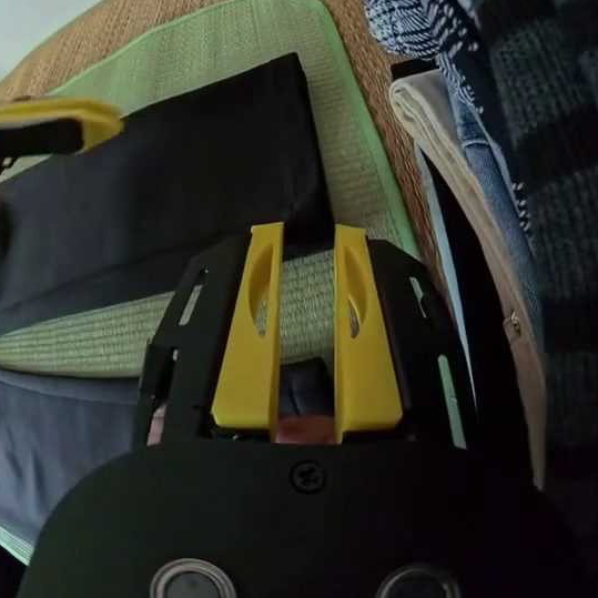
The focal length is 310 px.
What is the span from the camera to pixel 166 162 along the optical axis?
246mm

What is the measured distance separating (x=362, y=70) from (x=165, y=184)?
203 millimetres

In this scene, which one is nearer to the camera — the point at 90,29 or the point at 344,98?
the point at 344,98

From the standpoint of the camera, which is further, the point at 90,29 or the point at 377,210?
the point at 90,29

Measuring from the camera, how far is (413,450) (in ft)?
0.177

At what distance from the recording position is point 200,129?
0.790 feet

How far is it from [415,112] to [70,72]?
573mm

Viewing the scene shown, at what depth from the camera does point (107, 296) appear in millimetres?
249

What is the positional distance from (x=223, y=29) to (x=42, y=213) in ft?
1.025

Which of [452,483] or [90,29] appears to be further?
[90,29]

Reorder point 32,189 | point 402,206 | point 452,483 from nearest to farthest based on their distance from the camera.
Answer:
point 452,483 < point 402,206 < point 32,189

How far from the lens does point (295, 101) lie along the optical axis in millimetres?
222

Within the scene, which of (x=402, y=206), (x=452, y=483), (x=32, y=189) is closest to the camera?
(x=452, y=483)

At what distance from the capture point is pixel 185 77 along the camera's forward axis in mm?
273

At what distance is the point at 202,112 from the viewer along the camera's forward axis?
0.242 metres

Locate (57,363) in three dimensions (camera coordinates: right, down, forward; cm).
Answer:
(-24.9, 7.8, 26.8)

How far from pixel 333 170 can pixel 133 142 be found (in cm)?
20.8

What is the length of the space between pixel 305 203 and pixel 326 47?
0.175 metres

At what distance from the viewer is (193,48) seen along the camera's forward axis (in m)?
0.276

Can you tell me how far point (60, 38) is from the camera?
388 mm

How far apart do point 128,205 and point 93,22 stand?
1.660ft

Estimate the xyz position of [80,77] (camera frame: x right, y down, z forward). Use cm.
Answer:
(-35.5, -32.7, 33.2)

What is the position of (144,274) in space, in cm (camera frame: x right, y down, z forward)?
(-12.8, -1.6, 23.9)
